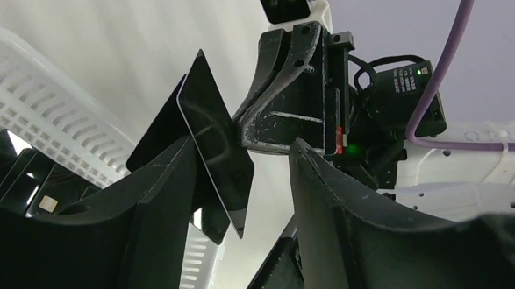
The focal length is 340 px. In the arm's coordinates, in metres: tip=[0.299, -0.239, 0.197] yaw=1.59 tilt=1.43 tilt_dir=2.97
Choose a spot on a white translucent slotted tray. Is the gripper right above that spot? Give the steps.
White translucent slotted tray: pixel (9, 88)
Going straight down, the gripper lands at: (45, 193)
Error right in the picture ~ -0.043 m
Error up in the picture ~ 0.067 m
Picture right, in the arm's axes = (cos(yaw), sin(yaw)) = (cos(1.59), sin(1.59)) = (-0.019, 1.000)
Picture up, in the arm's axes = (-sin(yaw), cos(yaw)) = (-1.000, -0.019)
Move = error right * picture right + error up * picture up = -0.043 * (-0.019, 1.000) + 0.067 * (-1.000, -0.019) = (-0.066, -0.044) m
Target = tip + move = (0.299, -0.239) + (-0.066, -0.044) = (0.233, -0.283) m
Distance to move = sqrt((-0.066)**2 + (-0.044)**2) = 0.079 m
Lined up (within 0.02 m)? 0.079 >= 0.02, so no
